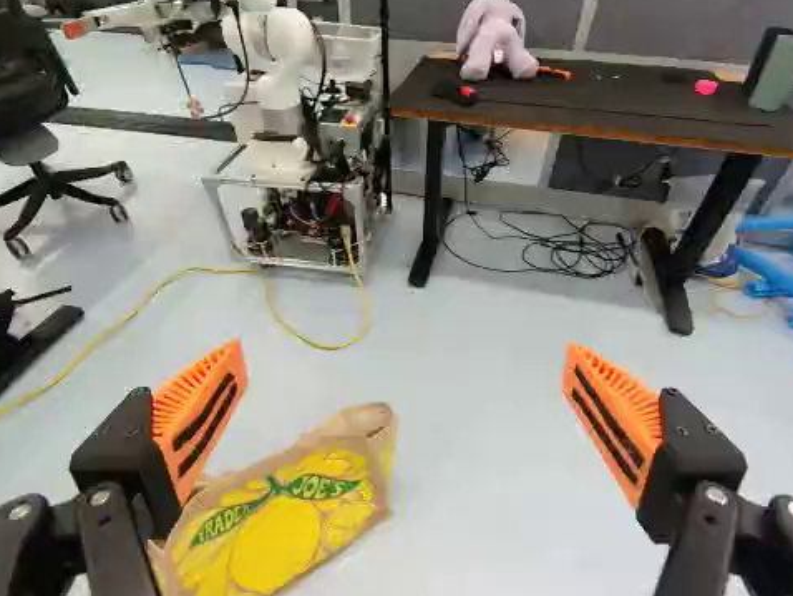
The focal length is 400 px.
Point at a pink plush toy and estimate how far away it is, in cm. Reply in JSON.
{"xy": [491, 30], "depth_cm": 115.2}
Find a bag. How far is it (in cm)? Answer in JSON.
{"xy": [259, 527], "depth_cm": 72.2}
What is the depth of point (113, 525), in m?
0.10
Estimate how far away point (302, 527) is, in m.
0.76
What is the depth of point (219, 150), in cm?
232.4
